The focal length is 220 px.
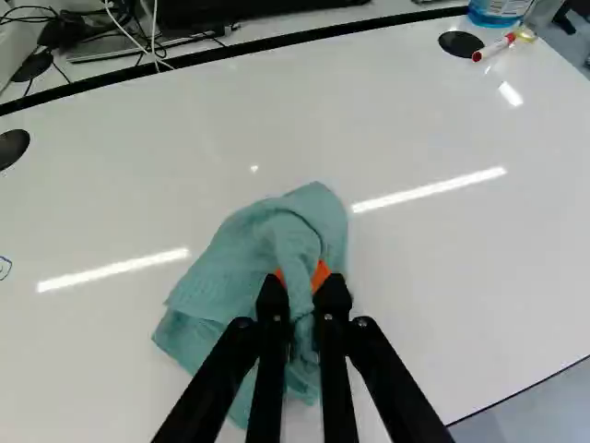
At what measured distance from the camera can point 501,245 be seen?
25.7 centimetres

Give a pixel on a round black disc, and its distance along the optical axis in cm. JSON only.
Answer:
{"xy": [461, 43], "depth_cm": 40.9}

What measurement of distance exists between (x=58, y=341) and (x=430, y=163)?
0.494m

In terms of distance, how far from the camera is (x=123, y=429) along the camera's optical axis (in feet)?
0.637

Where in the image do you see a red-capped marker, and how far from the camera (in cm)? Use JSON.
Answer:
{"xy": [495, 47], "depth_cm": 38.8}

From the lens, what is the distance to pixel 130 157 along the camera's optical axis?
31.9cm

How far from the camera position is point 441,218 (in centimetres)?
27.3

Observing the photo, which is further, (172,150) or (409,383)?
(172,150)

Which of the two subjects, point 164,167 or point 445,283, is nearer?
point 445,283

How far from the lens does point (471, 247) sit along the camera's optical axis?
0.257 metres

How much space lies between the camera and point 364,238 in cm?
26.5

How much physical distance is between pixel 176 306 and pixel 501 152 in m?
0.445

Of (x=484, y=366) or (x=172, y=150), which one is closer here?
(x=484, y=366)

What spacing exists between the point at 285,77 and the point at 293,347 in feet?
1.375

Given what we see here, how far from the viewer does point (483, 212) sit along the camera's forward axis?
275mm

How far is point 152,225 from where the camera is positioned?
276 millimetres

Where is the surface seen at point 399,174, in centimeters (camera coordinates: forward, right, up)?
(29.9, 13.2, 7.4)

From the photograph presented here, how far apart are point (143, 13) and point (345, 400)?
62.1cm

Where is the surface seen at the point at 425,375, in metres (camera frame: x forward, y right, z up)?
(0.208, 0.118, -0.141)
